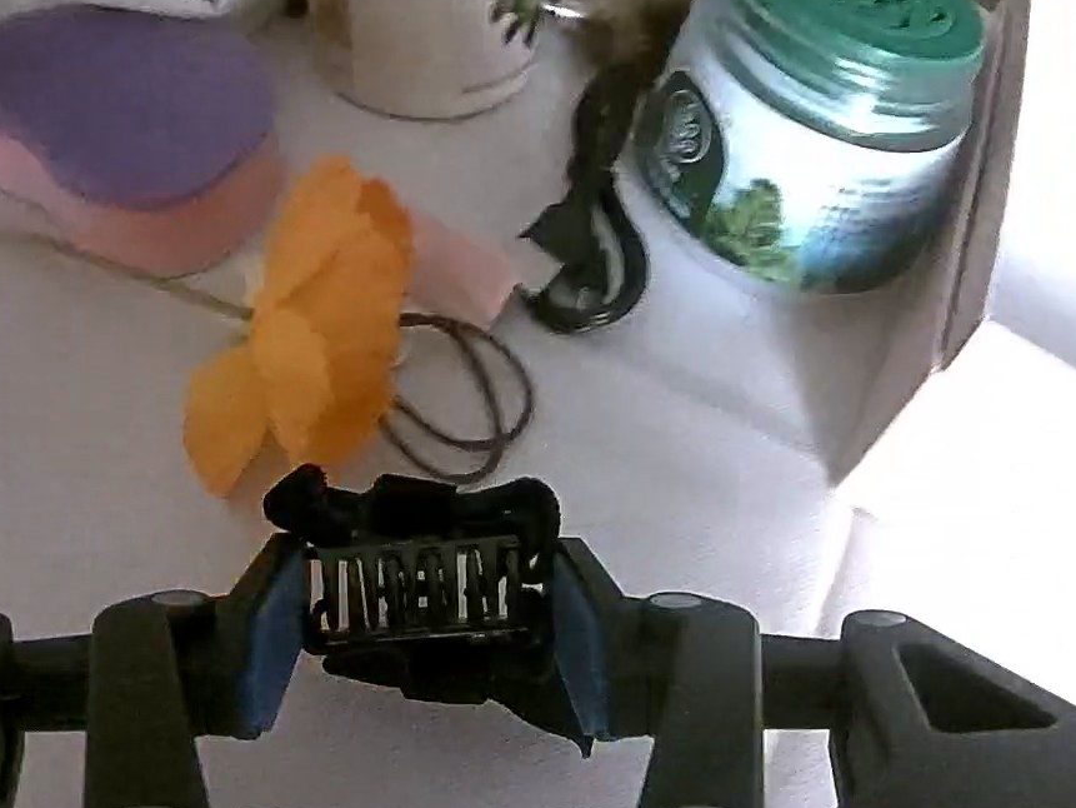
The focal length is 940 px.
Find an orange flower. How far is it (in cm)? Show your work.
Position in the image: (309, 380)
Endpoints: (253, 311), (392, 383)
Size in the image = √((392 - 253)² + (383 - 311)²) = 157 px
Actual size ≈ 3.1 cm
Distance from the camera = focal length · actual size / size in the image = 940 · 3.1 / 157 = 18.6 cm
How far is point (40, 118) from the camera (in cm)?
22.3
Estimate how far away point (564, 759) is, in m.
0.168
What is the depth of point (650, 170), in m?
0.232
